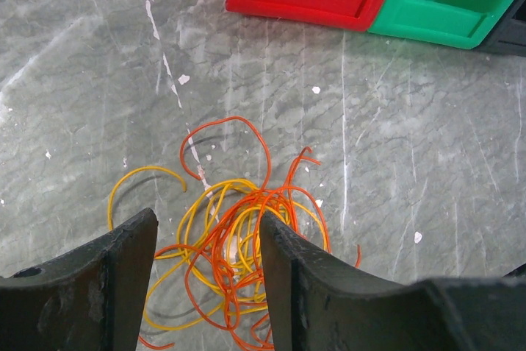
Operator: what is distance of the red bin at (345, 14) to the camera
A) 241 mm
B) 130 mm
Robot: A
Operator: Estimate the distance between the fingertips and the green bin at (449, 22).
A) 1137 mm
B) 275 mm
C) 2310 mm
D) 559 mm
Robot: B
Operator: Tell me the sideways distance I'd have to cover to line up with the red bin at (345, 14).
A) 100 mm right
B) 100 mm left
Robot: A
